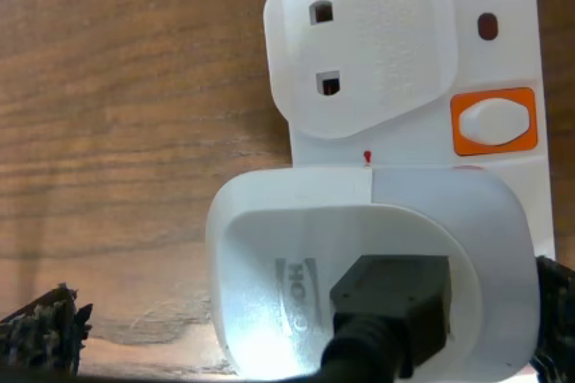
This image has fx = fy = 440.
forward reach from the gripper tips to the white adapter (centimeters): 3.8
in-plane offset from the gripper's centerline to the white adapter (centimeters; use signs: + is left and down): -3.0, -5.3
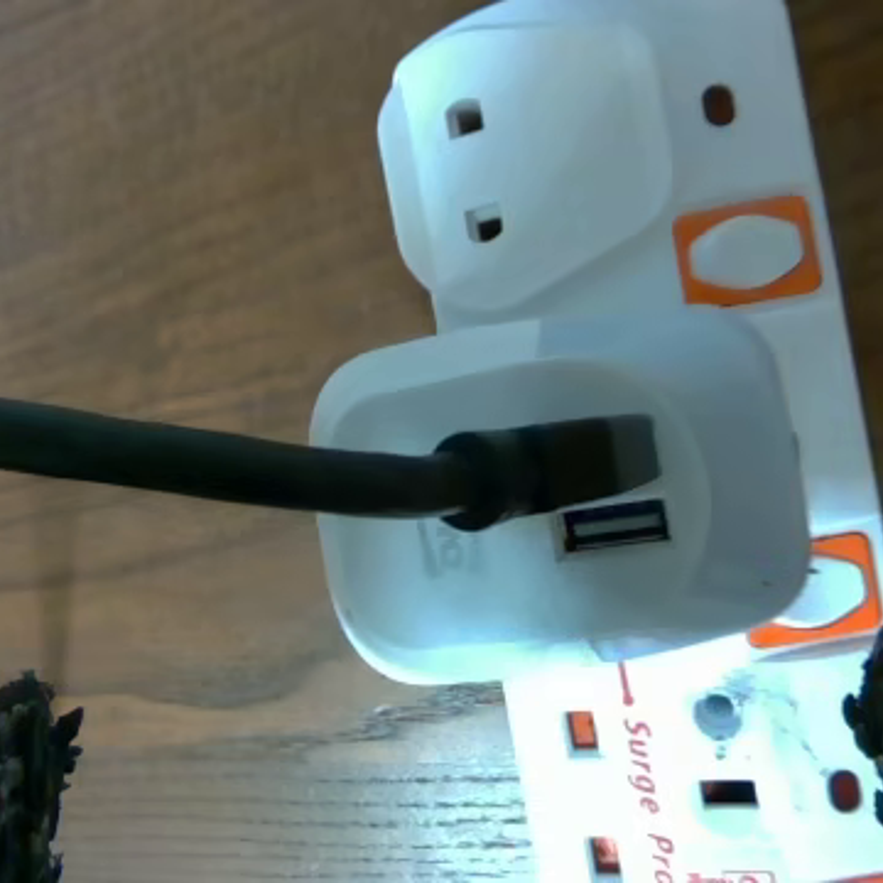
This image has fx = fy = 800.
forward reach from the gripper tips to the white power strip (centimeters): 5.9
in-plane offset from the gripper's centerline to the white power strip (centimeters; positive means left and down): -3.1, -5.4
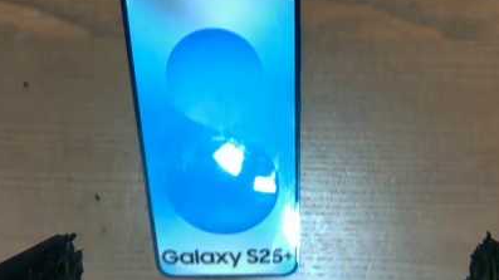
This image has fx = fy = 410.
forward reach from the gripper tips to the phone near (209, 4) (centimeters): 10.3
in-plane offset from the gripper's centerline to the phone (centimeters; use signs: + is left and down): 2.8, -4.0
